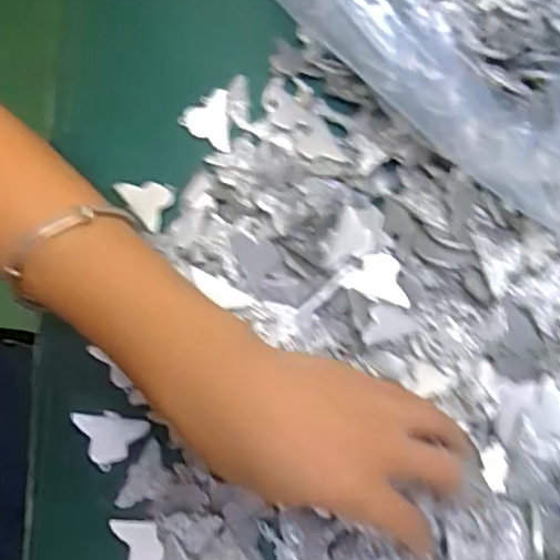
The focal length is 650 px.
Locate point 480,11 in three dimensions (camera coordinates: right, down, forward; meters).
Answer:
(0.105, -0.139, 0.339)

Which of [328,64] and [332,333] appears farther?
[328,64]

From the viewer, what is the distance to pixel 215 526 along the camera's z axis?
1.065ft

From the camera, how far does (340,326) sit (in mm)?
358

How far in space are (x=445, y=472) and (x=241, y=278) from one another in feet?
0.489

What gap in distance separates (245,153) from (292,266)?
0.084 metres

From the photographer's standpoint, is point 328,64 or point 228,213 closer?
point 228,213

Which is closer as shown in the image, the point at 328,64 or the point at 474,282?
the point at 474,282

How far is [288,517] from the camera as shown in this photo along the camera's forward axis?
32.7 cm

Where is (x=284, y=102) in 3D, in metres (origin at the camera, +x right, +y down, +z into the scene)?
(0.004, -0.107, 0.405)

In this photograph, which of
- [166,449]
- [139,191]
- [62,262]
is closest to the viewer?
[62,262]

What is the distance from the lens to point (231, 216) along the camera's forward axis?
37.1 centimetres

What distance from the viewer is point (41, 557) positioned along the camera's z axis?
1.090ft

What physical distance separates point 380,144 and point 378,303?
0.104 meters

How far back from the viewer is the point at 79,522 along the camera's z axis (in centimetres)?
33.4

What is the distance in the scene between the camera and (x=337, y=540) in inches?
12.57

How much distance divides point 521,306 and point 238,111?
0.671 feet

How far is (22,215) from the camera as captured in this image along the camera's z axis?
11.94 inches

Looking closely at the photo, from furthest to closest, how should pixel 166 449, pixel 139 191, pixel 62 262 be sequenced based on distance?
pixel 139 191 > pixel 166 449 > pixel 62 262

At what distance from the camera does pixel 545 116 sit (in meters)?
0.344

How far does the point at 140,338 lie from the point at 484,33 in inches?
9.29

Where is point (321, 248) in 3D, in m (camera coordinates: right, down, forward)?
(0.023, -0.016, 0.359)

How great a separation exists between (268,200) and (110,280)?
0.111 m
